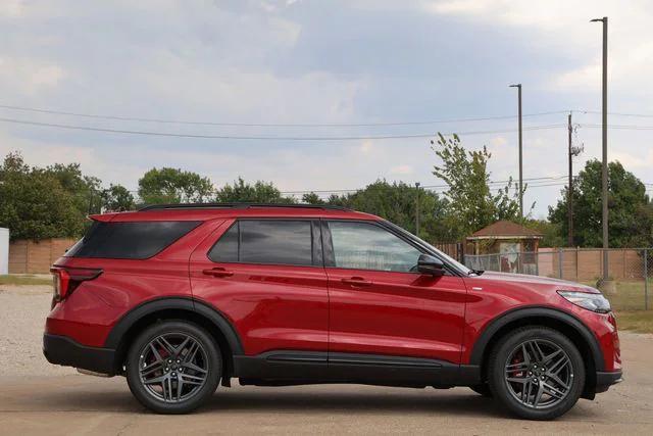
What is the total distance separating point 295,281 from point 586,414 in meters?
2.90

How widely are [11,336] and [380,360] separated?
10.3 meters

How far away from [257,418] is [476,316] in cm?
201

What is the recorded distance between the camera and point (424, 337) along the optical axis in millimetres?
7543

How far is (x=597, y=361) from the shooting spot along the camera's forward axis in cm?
758

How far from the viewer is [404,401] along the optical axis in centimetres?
874

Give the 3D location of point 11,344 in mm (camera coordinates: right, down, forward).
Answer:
(-4992, 2007, 14438)

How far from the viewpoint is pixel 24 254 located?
214 ft

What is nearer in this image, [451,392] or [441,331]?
[441,331]

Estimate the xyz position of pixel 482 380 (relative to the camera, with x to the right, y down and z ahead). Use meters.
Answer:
(1.32, 1.37, 7.70)

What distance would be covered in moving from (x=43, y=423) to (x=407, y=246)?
10.8 feet

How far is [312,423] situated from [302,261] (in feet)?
4.44

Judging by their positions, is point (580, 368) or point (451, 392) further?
point (451, 392)

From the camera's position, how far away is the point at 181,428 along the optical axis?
7.04 m

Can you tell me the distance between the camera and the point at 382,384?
25.1 feet

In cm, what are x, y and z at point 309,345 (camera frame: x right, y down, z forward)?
(-14, 106, 754)

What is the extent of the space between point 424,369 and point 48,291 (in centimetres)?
3007

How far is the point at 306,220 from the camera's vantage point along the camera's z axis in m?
7.91

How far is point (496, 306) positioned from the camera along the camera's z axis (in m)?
7.57

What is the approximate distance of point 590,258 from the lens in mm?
56375
